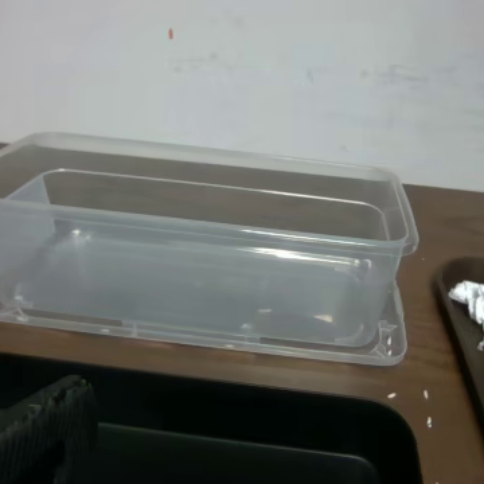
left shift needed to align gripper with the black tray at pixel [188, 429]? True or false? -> true
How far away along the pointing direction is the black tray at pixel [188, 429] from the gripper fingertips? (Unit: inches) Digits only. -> 4.5
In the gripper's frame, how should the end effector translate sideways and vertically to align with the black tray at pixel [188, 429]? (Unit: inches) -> left 2.5, then down 5.6
